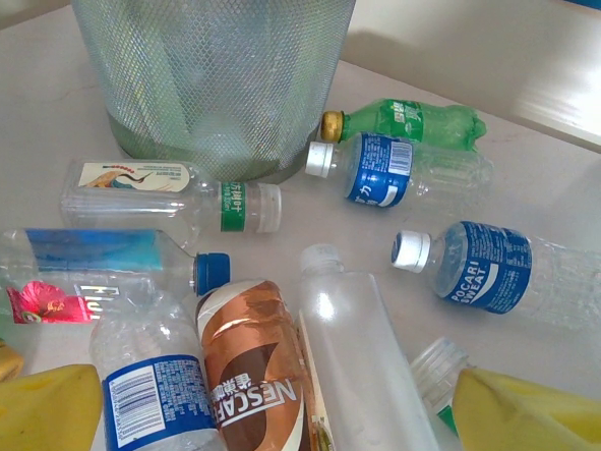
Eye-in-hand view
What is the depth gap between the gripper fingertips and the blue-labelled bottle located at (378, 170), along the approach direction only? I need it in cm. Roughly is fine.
Something like 26 cm.
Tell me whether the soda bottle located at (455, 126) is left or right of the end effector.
I'm going with right.
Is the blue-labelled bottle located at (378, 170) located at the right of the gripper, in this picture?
yes
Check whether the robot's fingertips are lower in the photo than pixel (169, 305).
Yes.
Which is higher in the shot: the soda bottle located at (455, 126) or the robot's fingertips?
The soda bottle located at (455, 126) is higher in the shot.
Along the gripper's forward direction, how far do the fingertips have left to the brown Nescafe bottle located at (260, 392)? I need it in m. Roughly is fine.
About 0.08 m, forward only.
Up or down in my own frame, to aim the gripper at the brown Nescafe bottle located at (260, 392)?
You'd move down.
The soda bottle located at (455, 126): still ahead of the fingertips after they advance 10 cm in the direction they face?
yes
